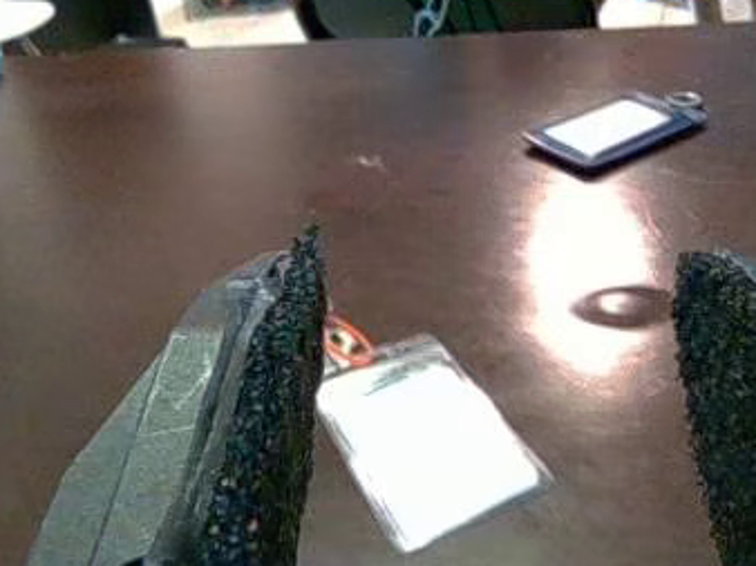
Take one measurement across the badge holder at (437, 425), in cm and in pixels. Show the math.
Physical span ≈ 6.4 cm
Edge pixels: (352, 474), (488, 397)
Span in the image = sqrt((488 - 352)^2 + (474 - 397)^2) = 156 px
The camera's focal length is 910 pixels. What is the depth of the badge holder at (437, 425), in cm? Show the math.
Depth = focal length * physical span / span in the image = 910 * 6.4 / 156 = 37.3 cm
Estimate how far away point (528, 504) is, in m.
0.319
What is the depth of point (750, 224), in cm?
46.5
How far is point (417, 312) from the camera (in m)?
0.438
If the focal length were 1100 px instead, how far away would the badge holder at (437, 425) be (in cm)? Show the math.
Depth = focal length * physical span / span in the image = 1100 * 6.4 / 156 = 45.1 cm
